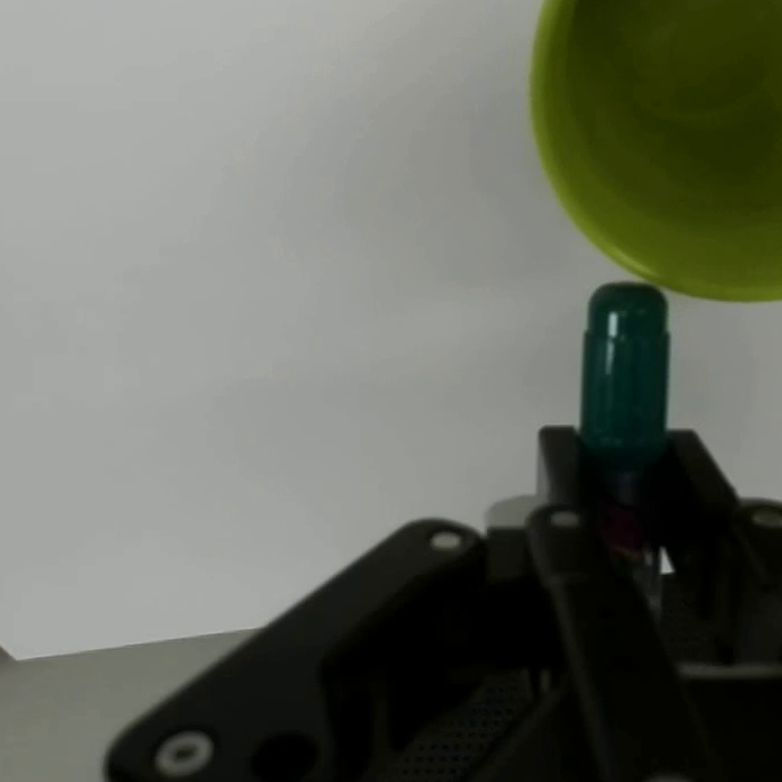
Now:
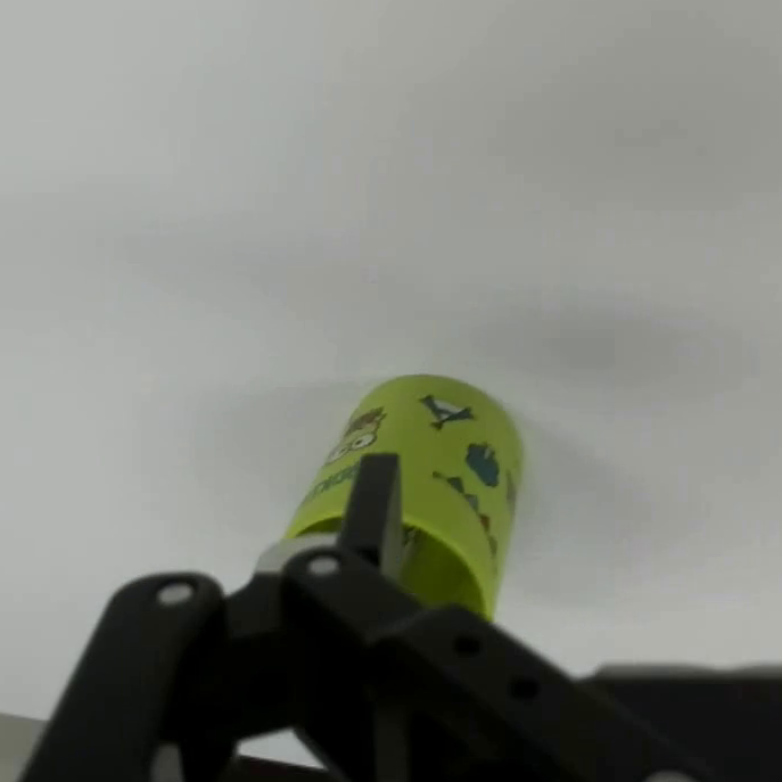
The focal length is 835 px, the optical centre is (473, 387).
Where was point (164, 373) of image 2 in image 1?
out of view
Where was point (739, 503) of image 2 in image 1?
out of view
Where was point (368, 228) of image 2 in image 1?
out of view
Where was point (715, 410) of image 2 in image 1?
out of view
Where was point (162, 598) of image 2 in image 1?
on the gripper
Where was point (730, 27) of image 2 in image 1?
out of view
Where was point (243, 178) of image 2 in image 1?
out of view
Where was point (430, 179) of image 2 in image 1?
out of view
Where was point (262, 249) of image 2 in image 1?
out of view
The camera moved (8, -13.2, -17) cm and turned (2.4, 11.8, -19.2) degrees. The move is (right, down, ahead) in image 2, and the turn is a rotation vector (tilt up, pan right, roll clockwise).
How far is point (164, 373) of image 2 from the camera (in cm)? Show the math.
In image 1: out of view, so can't triangulate
Depth by eye ≈ 39.8 cm
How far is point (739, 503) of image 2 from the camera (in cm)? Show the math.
In image 1: out of view, so can't triangulate
Depth by eye ≈ 38.1 cm
